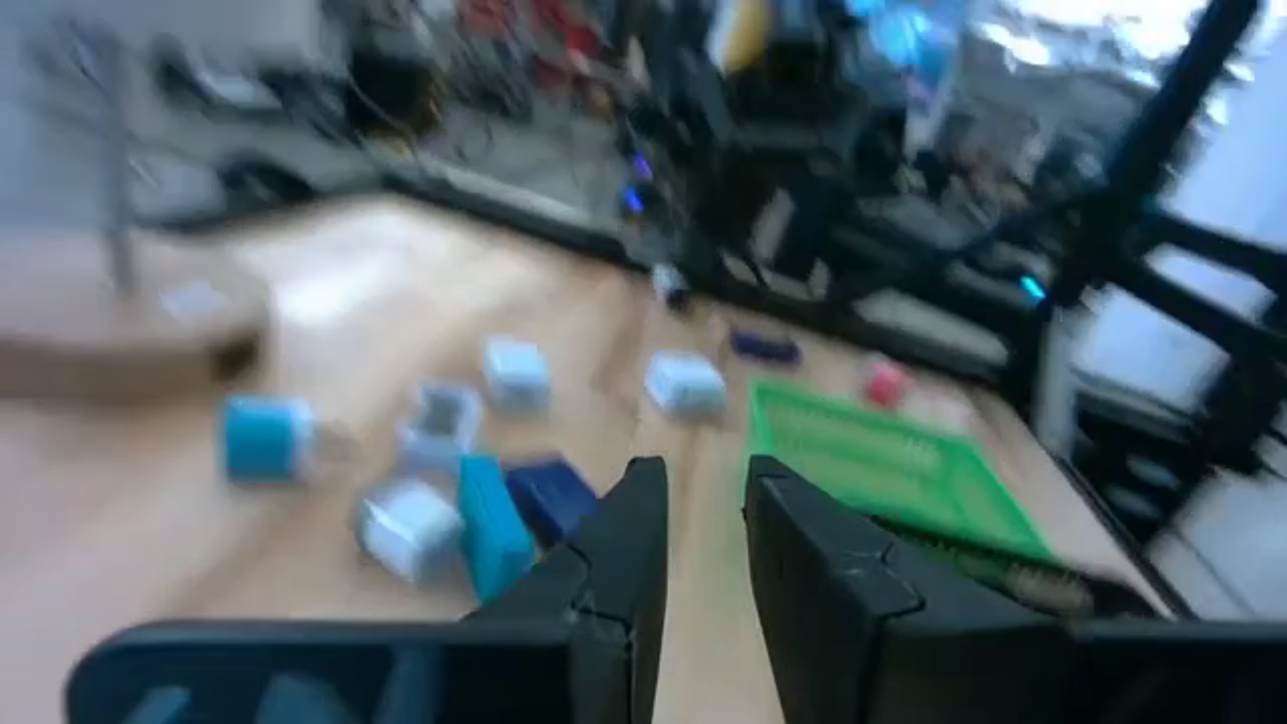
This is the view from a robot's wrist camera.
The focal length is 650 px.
true width of the white cube @ 686,389	5.8 cm.
the white cube @ 686,389 depth	45.2 cm.
the dark blue block @ 552,493 z distance from camera	31.6 cm.
